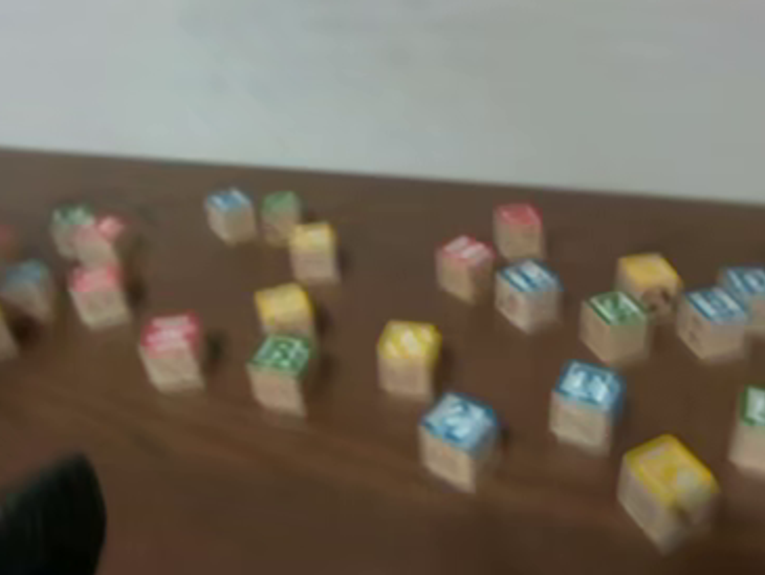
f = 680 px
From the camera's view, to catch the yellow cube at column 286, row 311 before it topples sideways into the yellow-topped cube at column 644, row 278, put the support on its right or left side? Right.
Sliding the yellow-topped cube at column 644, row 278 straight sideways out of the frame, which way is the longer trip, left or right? Left.
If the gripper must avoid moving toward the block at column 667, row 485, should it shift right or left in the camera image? Left.
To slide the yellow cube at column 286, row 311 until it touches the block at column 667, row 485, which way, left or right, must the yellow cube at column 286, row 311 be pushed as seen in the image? Right.
